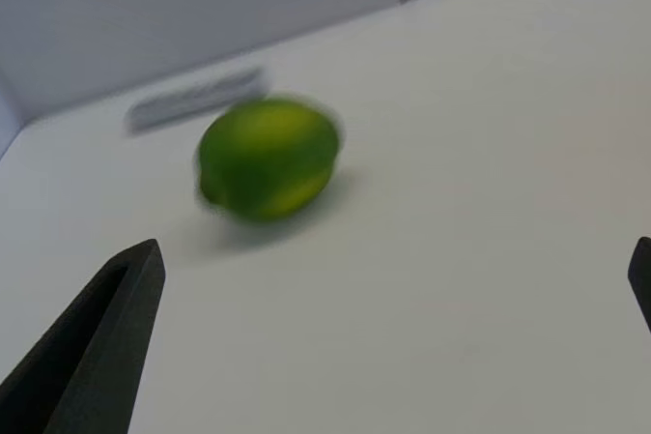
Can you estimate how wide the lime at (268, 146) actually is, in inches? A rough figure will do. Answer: 3 in
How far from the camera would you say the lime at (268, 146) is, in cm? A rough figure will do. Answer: 33 cm
